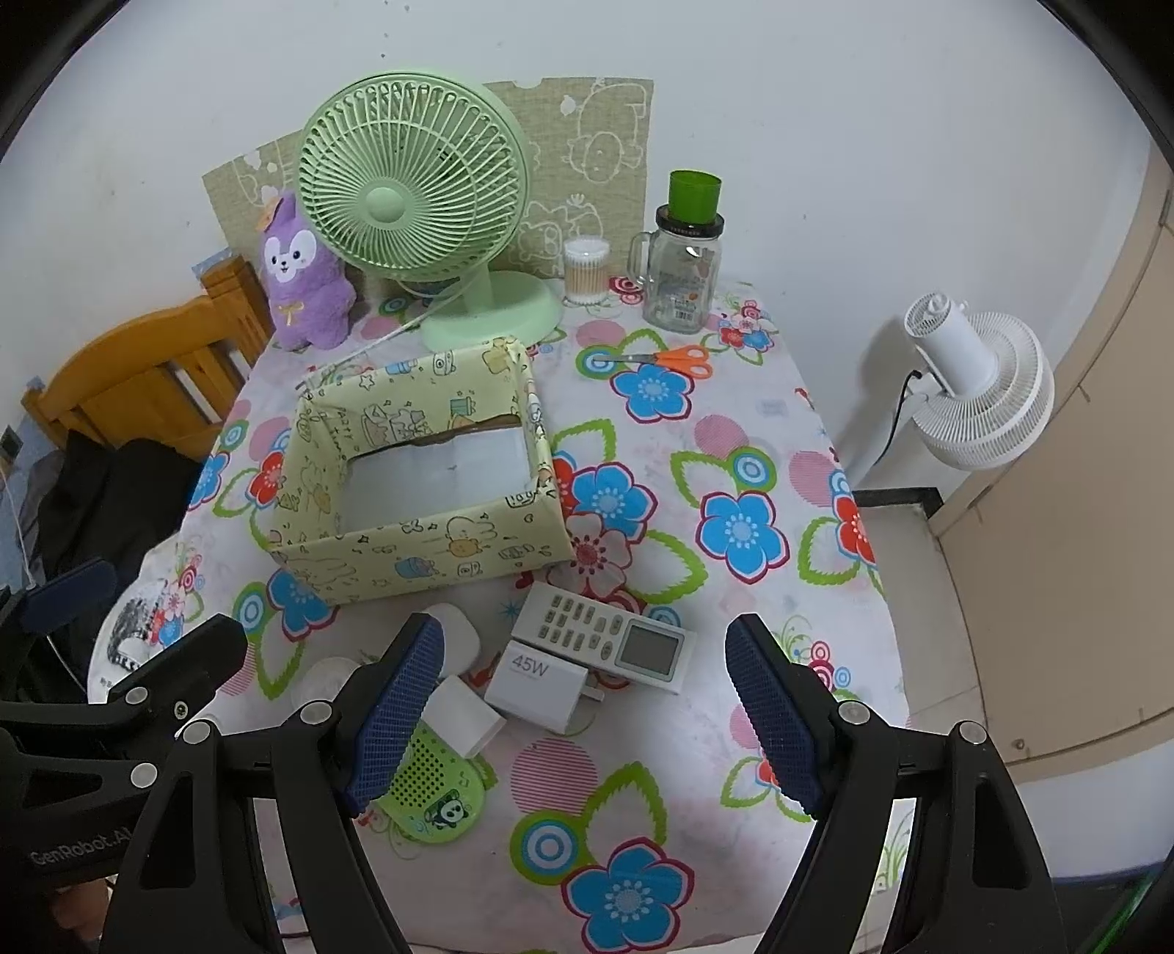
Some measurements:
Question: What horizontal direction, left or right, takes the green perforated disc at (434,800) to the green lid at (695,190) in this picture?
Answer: right

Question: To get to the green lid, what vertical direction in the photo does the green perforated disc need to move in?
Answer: up

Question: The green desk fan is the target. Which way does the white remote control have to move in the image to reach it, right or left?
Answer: left

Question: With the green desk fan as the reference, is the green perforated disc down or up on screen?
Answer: down

